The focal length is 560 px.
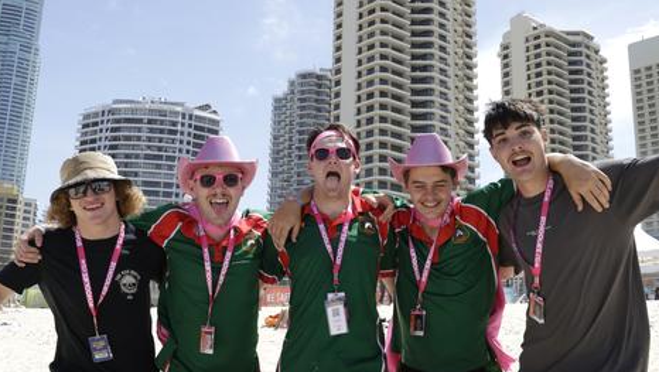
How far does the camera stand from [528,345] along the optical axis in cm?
315

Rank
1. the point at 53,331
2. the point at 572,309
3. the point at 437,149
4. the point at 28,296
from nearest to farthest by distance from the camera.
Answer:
the point at 572,309, the point at 437,149, the point at 53,331, the point at 28,296

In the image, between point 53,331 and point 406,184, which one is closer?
point 406,184

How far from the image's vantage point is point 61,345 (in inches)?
135

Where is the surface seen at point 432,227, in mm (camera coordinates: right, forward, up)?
(665, 3622, -268)

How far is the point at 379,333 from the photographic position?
3.26 metres

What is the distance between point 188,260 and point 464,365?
1822mm

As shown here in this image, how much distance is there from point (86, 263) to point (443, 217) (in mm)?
2267

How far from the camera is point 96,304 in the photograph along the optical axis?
339 cm

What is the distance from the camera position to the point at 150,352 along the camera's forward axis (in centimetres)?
348

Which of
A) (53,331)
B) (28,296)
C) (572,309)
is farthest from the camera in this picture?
(28,296)

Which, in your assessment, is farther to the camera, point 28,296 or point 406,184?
point 28,296

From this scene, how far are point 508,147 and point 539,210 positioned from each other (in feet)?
1.32

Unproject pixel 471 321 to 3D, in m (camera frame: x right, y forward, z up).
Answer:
(0.87, 3.39, -0.83)

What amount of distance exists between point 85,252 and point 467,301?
7.90ft

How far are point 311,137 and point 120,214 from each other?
1.43 metres

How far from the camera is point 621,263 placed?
2.99m

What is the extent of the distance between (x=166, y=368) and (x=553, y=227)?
2463 millimetres

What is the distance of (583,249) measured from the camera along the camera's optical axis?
9.86 feet

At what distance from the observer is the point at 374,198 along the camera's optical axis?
3.74 metres

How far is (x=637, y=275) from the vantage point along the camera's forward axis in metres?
3.08

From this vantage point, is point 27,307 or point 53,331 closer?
point 53,331

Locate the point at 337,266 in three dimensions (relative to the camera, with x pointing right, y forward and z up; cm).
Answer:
(5, 328, -48)
